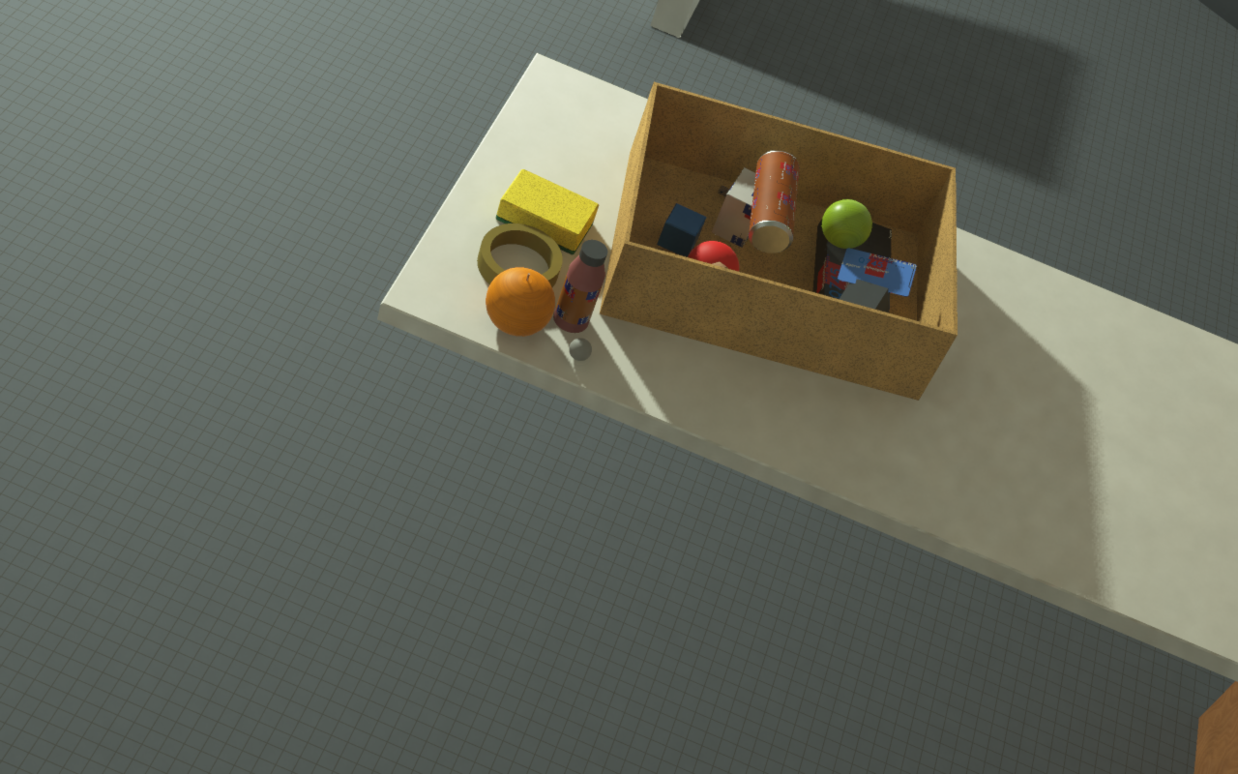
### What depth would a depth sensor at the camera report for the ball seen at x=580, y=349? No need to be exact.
196 centimetres

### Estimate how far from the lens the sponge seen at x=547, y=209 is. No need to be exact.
208 centimetres

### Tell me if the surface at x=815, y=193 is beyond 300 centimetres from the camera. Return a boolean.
false

